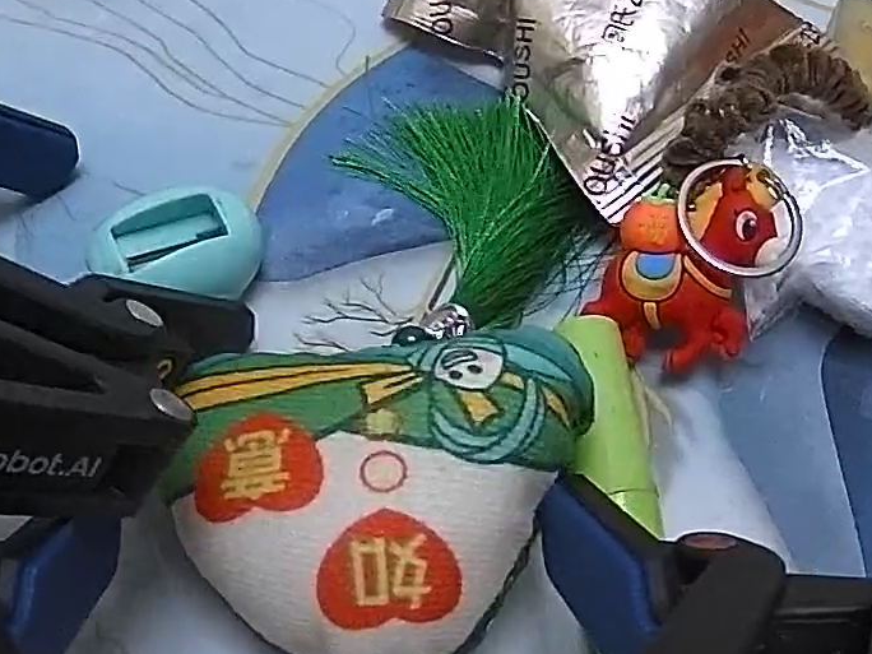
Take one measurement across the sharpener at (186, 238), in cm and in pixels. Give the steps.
True size ≈ 3.6 cm
Endpoints: (98, 225), (263, 250)
Size in pixels = sqrt((263 - 98)^2 + (250 - 225)^2) = 167 px
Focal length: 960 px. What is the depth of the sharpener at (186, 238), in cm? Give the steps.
Distance from the camera = focal length * true size / size in pixels = 960 * 3.6 / 167 = 20.7 cm
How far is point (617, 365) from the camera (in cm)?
18.9
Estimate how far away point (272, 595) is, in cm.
14.6
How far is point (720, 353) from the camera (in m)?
0.198
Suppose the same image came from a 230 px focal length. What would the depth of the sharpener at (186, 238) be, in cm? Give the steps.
Distance from the camera = focal length * true size / size in pixels = 230 * 3.6 / 167 = 5.0 cm
